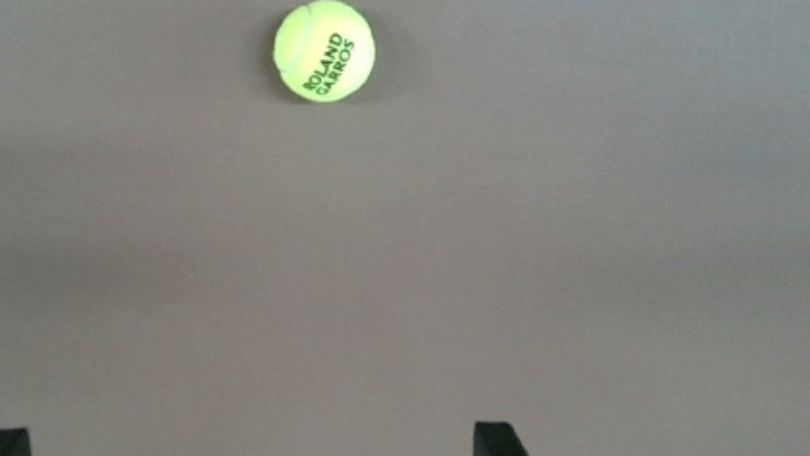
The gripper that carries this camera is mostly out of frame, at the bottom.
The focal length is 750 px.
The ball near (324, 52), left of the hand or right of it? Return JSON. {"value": "right"}
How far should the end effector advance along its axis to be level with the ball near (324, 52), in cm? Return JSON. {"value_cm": 32.9}
